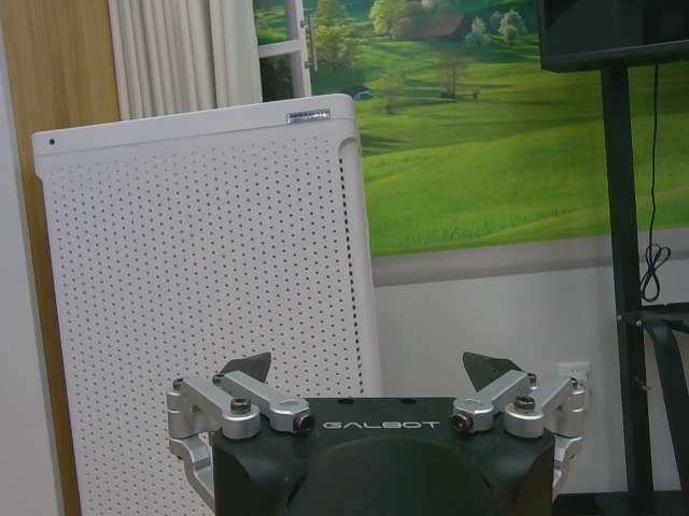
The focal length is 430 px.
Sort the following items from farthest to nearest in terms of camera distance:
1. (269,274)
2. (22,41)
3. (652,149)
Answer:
(652,149) > (22,41) > (269,274)

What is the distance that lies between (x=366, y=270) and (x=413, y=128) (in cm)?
61.4

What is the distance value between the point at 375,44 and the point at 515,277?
0.74 m

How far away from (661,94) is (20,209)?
146.5 cm

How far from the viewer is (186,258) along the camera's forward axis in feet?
2.28

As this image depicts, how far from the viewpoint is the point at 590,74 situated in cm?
109.1

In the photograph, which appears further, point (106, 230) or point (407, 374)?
point (407, 374)

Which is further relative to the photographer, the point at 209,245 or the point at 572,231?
the point at 572,231

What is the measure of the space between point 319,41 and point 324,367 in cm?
91.4

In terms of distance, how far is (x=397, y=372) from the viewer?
1192mm

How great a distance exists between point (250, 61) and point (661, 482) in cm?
156.3

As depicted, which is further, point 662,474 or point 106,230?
point 662,474

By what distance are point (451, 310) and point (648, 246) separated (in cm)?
52.5

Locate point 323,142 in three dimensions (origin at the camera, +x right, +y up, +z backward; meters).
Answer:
(-0.034, 0.190, -0.665)

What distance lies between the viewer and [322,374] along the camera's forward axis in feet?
2.24

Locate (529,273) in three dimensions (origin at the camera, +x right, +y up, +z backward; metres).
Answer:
(0.496, -0.028, -1.140)

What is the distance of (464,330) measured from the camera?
1.17 m

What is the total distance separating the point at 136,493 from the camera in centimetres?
72.7

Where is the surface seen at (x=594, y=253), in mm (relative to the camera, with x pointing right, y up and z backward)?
(664, 27, -1120)

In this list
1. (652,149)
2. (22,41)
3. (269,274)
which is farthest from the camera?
(652,149)

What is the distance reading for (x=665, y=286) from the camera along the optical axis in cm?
110.7

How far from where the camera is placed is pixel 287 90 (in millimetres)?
1175

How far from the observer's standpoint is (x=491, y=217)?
1.14 meters
